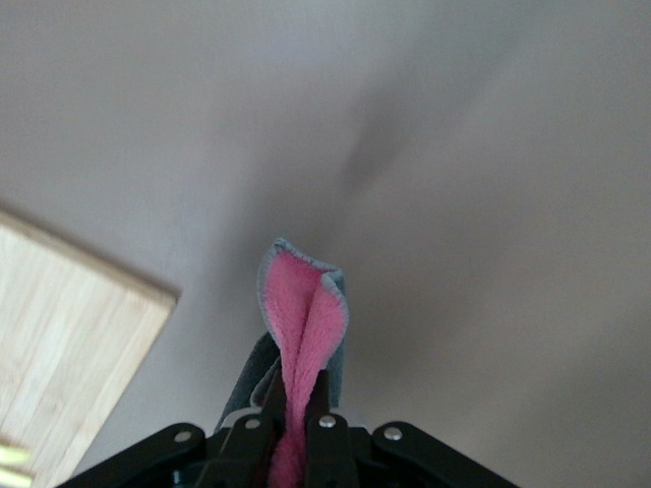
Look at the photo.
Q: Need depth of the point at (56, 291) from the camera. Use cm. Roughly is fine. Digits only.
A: 33
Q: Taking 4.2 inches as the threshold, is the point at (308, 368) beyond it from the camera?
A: Yes
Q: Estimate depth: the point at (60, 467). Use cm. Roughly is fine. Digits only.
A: 44
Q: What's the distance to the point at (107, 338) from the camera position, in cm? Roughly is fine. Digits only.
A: 36
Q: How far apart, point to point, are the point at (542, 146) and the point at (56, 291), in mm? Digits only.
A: 417
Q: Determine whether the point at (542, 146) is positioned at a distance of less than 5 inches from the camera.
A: No
